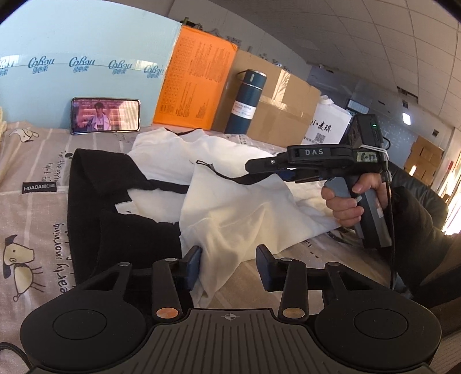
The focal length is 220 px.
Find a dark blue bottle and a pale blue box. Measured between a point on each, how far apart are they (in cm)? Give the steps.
Dark blue bottle: at (245, 100), depth ≈ 56.6 cm
Pale blue box: at (86, 43), depth ≈ 25.3 cm
Difference in the image plane ≈ 30.9 cm
Depth difference = 56.6 - 25.3 = 31.3 cm
Distance = √(difference in the image plane² + depth difference²) = √(30.9² + 31.3²) = 44.0 cm
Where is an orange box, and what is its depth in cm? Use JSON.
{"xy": [195, 83], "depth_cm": 53.4}
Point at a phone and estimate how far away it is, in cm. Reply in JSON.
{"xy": [105, 115], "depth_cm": 36.2}
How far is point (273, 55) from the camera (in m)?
4.415
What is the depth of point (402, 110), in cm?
406.1
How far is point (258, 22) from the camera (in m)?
3.466
